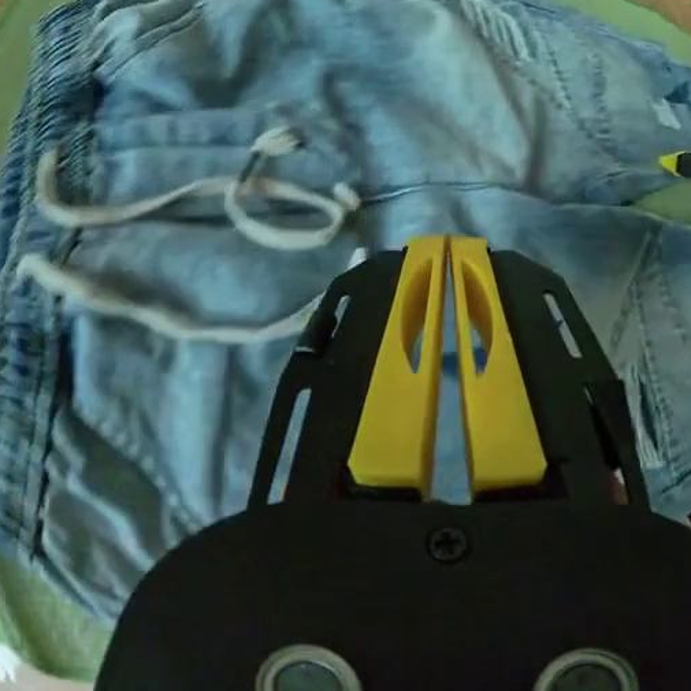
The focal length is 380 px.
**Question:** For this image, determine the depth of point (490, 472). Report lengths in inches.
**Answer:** Around 2.6in.

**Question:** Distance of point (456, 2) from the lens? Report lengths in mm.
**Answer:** Around 278mm.

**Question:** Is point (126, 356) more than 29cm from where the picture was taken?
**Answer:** No.

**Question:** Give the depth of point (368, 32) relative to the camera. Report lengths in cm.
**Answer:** Around 24.5cm.

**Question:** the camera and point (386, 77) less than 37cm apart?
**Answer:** Yes.

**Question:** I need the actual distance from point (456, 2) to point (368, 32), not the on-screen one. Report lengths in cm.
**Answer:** Around 13.9cm.

